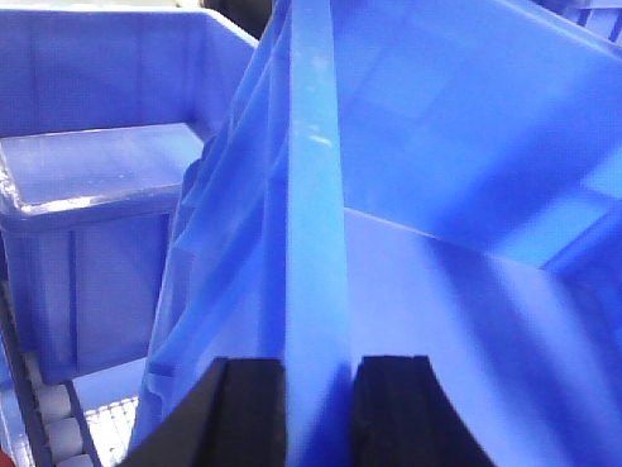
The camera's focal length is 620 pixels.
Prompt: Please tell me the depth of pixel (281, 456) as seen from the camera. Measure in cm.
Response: 8.7 centimetres.

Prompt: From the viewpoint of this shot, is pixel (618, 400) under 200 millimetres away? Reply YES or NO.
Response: NO.

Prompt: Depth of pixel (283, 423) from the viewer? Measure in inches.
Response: 3.8 inches.

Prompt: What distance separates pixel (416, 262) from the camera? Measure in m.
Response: 0.393 metres.

